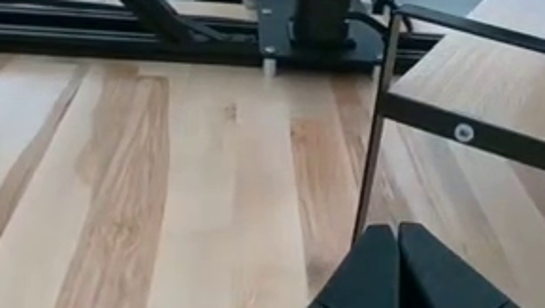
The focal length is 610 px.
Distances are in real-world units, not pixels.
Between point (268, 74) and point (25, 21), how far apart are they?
23.6 cm

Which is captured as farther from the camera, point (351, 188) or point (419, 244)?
point (351, 188)

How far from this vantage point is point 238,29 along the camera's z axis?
63.3 centimetres

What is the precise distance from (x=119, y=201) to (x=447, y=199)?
0.740ft

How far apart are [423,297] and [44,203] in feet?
1.215

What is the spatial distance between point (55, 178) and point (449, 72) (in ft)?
0.936

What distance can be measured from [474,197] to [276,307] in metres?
0.182

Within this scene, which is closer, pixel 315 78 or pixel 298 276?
pixel 298 276

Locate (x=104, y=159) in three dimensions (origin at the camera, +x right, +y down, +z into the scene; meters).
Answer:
(-0.119, 0.004, 0.454)

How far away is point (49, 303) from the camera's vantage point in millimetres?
338

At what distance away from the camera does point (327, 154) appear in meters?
0.475

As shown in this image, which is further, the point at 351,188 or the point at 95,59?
the point at 95,59

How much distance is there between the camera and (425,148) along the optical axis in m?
0.494

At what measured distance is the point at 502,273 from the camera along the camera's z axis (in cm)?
37.0

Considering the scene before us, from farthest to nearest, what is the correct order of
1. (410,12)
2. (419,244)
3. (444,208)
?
(444,208) → (410,12) → (419,244)

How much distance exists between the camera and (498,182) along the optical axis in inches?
17.93

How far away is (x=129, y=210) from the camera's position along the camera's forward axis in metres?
0.405

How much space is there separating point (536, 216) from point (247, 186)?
0.205 metres

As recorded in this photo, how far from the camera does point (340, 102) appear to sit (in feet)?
1.805

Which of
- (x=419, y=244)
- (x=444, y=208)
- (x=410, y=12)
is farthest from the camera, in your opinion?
(x=444, y=208)

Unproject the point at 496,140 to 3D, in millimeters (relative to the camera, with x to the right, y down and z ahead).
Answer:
(84, -5, 222)

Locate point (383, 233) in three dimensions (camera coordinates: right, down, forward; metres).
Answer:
(0.018, 0.013, 0.099)

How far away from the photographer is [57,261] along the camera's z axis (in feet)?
1.194
